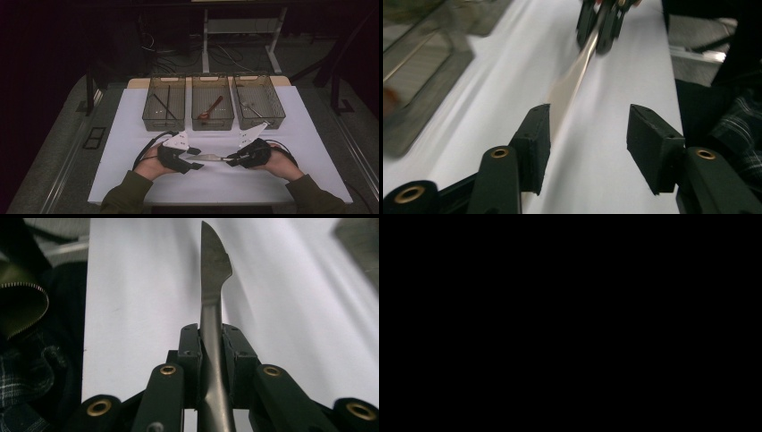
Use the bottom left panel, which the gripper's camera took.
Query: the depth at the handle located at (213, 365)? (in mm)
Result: 87
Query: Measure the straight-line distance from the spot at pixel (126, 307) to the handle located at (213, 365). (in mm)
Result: 126
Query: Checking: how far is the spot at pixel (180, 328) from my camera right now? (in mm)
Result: 171
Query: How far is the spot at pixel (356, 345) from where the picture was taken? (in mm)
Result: 151
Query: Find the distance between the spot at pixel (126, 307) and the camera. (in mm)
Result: 185
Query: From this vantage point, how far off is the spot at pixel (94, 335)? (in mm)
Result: 175
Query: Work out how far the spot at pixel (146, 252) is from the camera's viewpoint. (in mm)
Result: 213
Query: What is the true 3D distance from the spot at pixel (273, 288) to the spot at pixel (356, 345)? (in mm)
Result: 78
